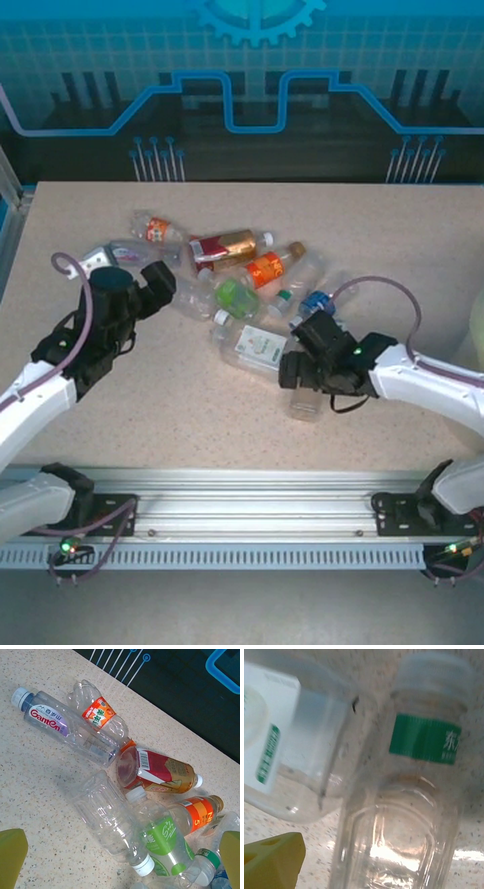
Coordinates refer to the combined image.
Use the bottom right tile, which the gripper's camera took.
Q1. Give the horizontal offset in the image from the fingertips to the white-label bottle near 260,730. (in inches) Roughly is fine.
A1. 3 inches to the left, roughly.

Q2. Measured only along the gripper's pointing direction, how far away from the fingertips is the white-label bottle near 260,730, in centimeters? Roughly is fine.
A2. Something like 3 centimeters.

